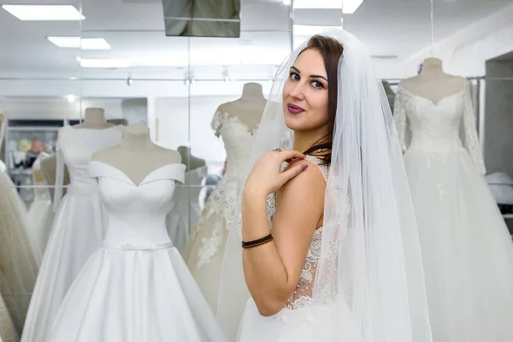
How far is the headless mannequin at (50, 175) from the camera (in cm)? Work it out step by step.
Endpoints: (49, 156), (63, 195)
Real size ≈ 26.1 cm
Size in the image = √((63 − 49)² + (195 − 156)²) = 41 px
Focal length ≈ 650 px
Distance from the camera = focal length × real size / size in the image = 650 × 26.1 / 41 = 413.8 cm
